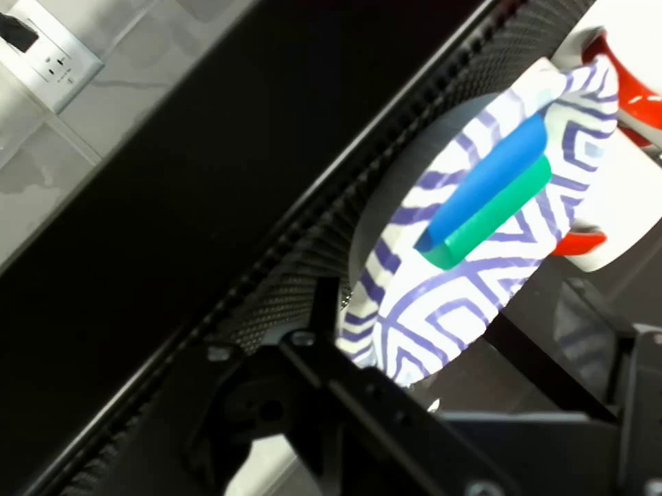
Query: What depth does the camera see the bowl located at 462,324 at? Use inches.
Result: The depth is 9.7 inches.
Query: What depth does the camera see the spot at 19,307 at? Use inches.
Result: The depth is 5.4 inches.
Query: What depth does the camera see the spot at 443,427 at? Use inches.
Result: The depth is 3.2 inches.
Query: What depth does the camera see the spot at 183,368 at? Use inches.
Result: The depth is 4.3 inches.
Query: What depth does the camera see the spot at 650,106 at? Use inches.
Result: The depth is 10.9 inches.
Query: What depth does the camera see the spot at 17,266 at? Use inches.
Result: The depth is 5.4 inches.
